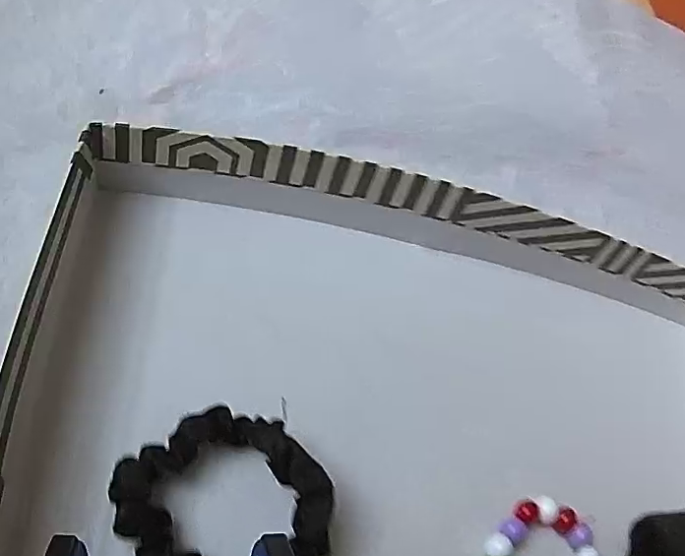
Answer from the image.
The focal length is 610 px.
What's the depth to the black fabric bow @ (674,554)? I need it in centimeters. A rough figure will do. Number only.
19
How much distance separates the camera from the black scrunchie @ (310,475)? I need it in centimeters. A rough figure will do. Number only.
16
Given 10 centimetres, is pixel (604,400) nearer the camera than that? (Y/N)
N
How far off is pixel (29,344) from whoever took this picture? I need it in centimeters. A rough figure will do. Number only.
16
